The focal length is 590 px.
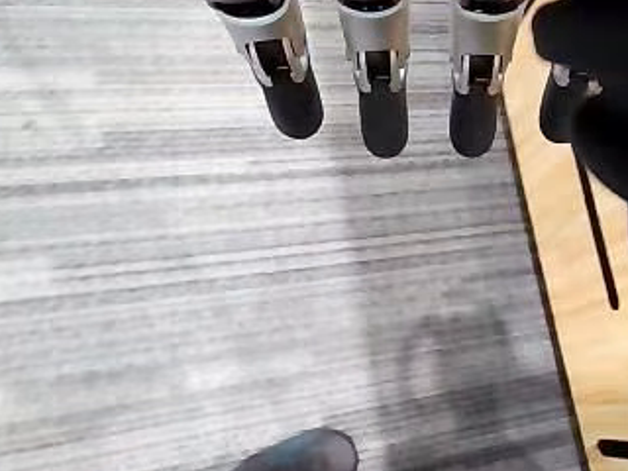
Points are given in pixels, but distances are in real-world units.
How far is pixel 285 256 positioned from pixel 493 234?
231mm

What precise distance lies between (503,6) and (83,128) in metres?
0.57

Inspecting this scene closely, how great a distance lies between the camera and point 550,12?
0.07 metres

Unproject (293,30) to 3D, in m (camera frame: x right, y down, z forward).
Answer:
(-0.004, -0.049, 0.152)

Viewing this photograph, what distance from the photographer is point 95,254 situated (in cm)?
60.6

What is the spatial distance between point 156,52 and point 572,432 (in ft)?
1.94

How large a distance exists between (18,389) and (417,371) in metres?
0.35

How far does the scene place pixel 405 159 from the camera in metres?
0.67

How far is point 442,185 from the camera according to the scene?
66.2 centimetres

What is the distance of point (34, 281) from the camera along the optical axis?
595 millimetres

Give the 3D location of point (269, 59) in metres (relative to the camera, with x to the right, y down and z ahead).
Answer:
(-0.010, -0.044, 0.160)

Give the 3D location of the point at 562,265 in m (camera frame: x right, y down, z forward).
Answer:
(0.259, 0.030, 0.587)

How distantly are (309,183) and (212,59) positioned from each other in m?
0.16

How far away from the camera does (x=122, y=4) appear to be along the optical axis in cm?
68.4

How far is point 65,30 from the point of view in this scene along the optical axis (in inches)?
26.33

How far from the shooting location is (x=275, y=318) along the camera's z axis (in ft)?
1.96

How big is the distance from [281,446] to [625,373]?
328 mm

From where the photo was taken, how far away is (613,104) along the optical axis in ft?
0.20
